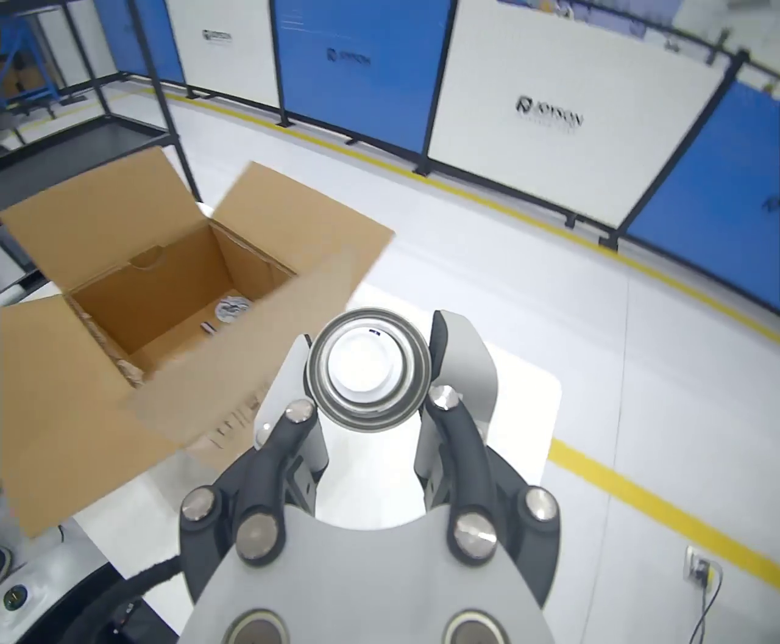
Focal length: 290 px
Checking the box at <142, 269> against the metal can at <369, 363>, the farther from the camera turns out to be the box.
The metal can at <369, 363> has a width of 4.0 centimeters.
